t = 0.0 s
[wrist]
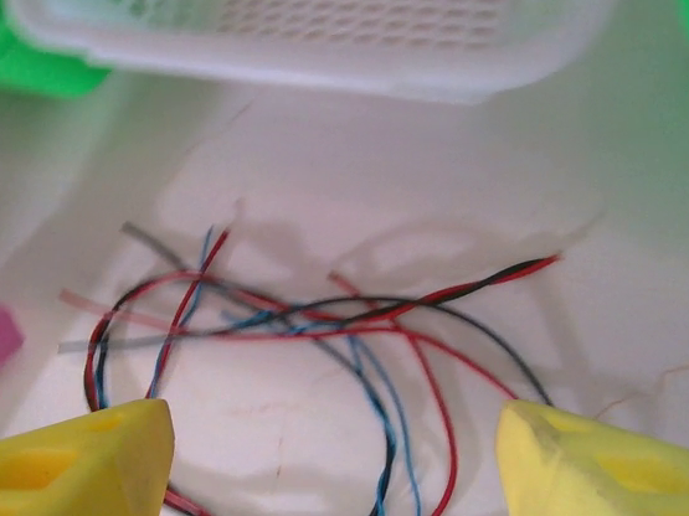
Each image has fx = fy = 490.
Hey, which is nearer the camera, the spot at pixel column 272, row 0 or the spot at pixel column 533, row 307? The spot at pixel column 533, row 307.
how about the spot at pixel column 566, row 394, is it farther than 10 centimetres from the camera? Yes.
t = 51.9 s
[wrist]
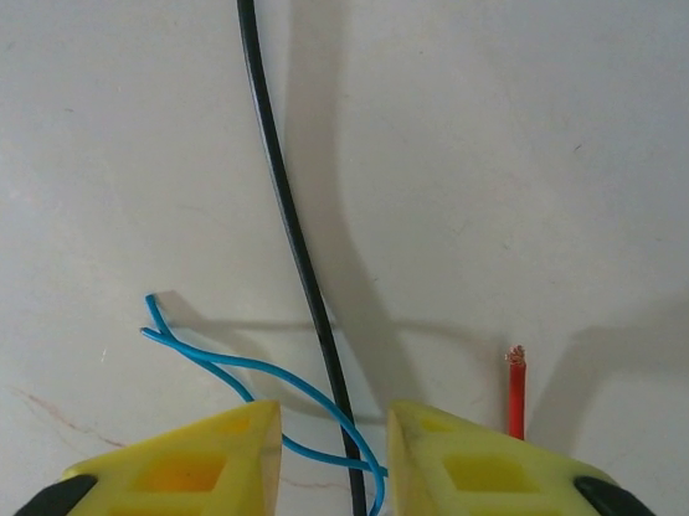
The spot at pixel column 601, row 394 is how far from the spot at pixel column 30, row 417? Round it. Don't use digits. Fourteen centimetres.
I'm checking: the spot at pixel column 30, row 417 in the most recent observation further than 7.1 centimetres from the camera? Yes.
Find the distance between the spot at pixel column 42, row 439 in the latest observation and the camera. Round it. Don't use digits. Twelve centimetres.
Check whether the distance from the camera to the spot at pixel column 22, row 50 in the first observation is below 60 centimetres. Yes.
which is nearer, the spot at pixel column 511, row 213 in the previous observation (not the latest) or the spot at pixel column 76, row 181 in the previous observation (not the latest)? The spot at pixel column 511, row 213 in the previous observation (not the latest).
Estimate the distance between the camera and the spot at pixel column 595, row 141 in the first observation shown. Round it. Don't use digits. Twenty-four centimetres.
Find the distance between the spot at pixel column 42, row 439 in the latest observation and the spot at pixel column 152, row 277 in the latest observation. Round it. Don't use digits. Five centimetres.
